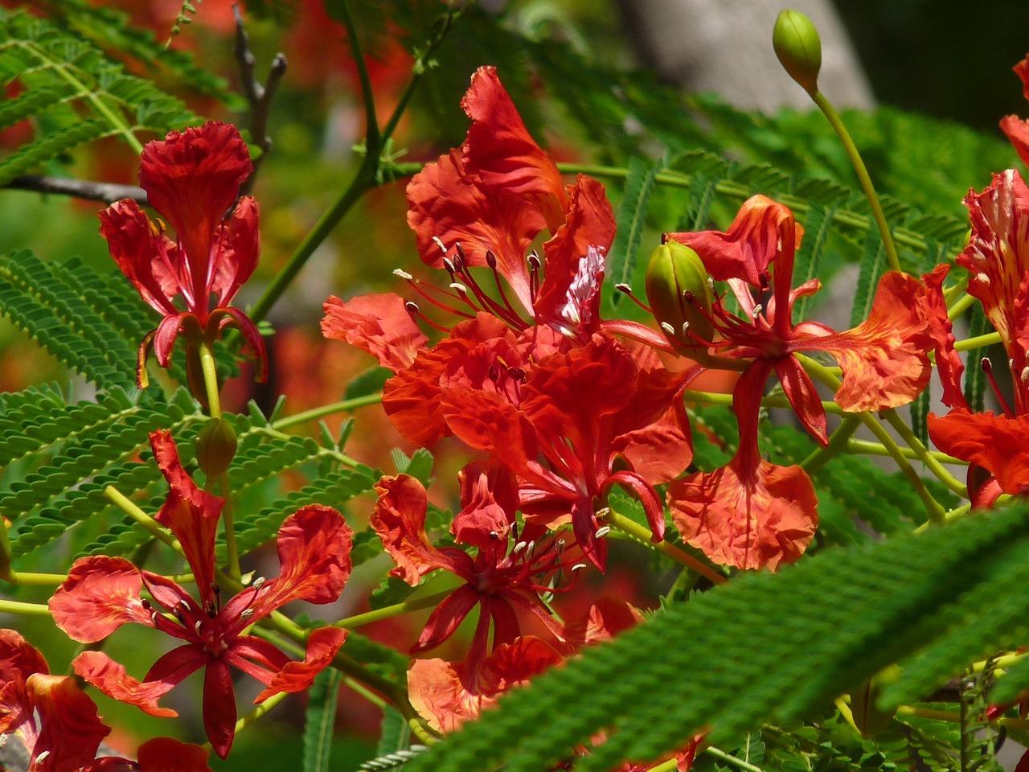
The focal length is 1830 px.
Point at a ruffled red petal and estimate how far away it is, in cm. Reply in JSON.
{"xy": [197, 190], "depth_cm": 59.3}
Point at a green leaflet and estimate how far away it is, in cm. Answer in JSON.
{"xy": [631, 223], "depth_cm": 70.5}
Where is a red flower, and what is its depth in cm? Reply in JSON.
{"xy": [768, 347], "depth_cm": 57.0}
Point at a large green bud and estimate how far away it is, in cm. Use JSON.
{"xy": [680, 297], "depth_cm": 53.5}
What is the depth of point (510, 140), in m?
0.59
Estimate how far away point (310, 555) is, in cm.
56.2
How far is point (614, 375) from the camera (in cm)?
54.0
